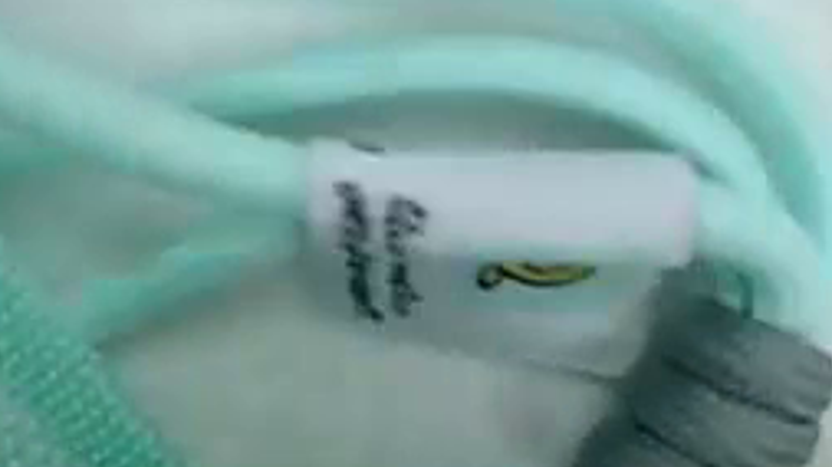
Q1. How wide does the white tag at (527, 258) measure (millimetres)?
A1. Roughly 33 millimeters.

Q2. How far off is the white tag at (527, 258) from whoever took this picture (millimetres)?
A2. Roughly 127 millimeters.

